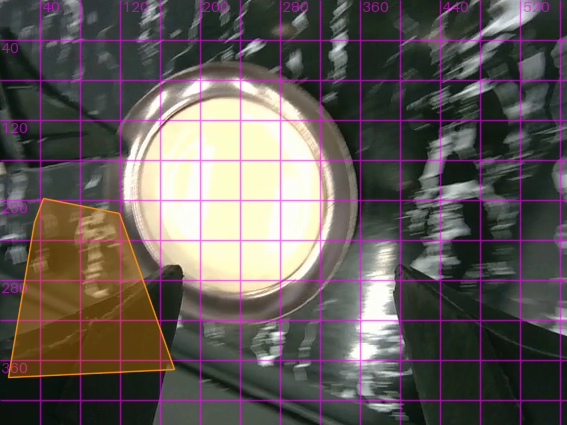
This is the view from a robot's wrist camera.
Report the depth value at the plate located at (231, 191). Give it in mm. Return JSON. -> {"estimate_mm": 340}
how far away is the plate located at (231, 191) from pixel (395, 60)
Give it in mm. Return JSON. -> {"estimate_mm": 175}
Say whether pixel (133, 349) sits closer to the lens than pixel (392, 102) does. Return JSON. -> {"estimate": true}
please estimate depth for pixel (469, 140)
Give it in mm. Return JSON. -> {"estimate_mm": 296}
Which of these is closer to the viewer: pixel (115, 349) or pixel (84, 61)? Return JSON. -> {"estimate": "pixel (115, 349)"}
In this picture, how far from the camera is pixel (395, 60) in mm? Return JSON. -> {"estimate_mm": 308}
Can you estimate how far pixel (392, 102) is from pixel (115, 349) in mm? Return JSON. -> {"estimate_mm": 283}
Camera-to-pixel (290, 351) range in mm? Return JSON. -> {"estimate_mm": 363}
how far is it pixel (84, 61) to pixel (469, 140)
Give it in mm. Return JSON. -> {"estimate_mm": 384}
